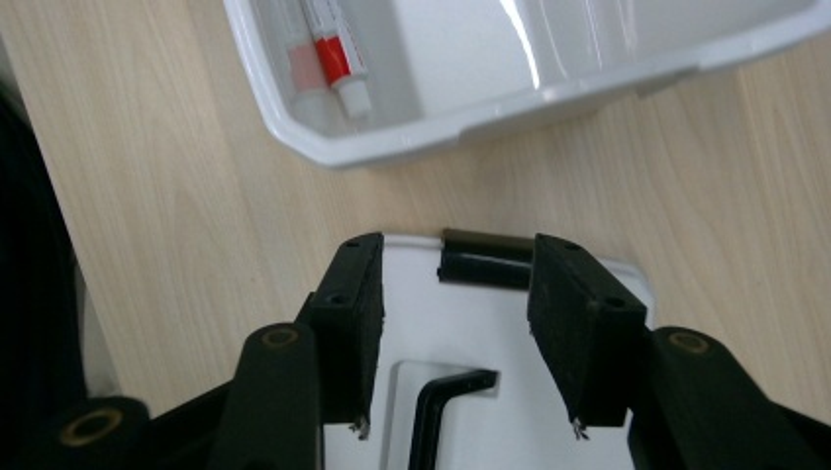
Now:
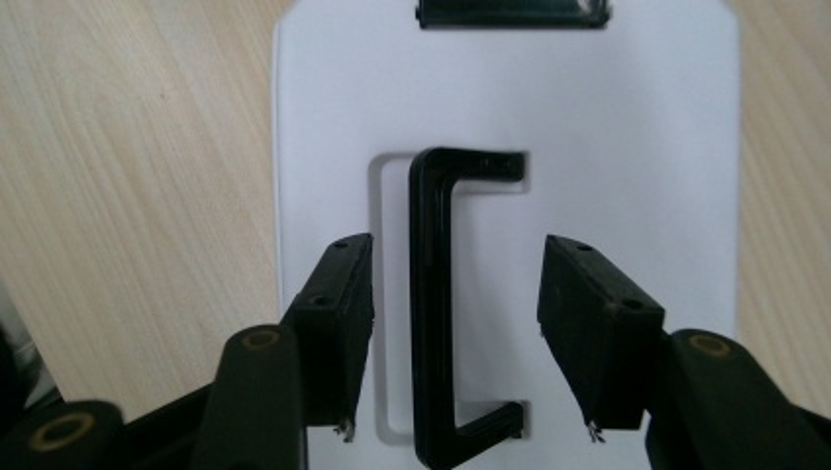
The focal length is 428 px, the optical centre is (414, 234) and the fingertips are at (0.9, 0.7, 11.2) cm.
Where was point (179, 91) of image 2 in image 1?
[265, 277]
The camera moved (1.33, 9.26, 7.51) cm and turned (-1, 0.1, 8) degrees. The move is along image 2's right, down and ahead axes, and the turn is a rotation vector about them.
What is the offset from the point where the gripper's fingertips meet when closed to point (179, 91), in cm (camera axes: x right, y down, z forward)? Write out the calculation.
Match in image 1: (265, 277)
Lens distortion: small
With the camera's turn undone = (265, 277) rotated by (1, -0.1, -8) degrees = (271, 290)
Parallax in y = 290 - 91 = 199 px
Pixels from centre = 290 - 234 = 56 px
Depth = (focal length * move down - pixels from centre * move ahead) / parallax = (428 * 9.26 - 56 * 7.51) / 199 = (3963.28 - 420.56) / 199 = 3542.72 / 199 = 17.8 cm
Right of the camera = (x - centre x) * depth / focal length = (179 - 414) * 17.8 / 428 = -9.8 cm
Down from the camera = (y - centre y) * depth / focal length = (91 - 234) * 17.8 / 428 = -5.9 cm
From the fingertips = (right, down, depth) - fingertips = (-9.8, -5.9, 17.8) - (0.9, 0.7, 11.2) = (-10.7, -6.6, 6.6) cm
Between the fingers? no
